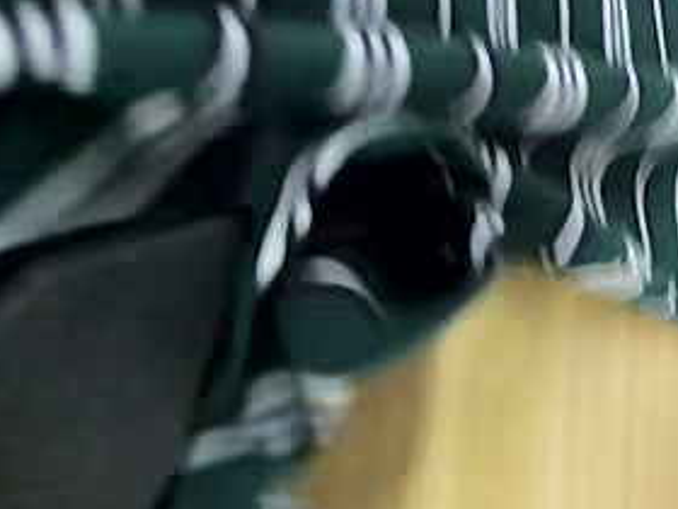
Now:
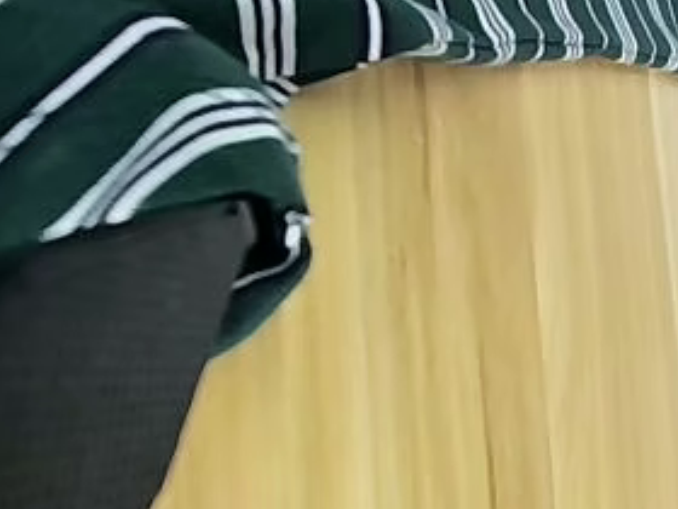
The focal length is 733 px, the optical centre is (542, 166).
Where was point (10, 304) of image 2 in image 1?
on the gripper
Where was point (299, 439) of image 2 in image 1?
out of view
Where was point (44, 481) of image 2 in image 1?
on the gripper
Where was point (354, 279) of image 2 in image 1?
out of view
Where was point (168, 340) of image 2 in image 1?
on the gripper
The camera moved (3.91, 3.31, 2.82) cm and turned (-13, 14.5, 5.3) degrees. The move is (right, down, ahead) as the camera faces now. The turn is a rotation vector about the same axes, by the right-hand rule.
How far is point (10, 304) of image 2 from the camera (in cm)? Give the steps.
Same point in image 1: it moves with the camera, so can't triangulate
Depth: about 5.8 cm
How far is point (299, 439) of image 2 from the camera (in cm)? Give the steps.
Same point in image 1: out of view, so can't triangulate
Depth: about 14.9 cm
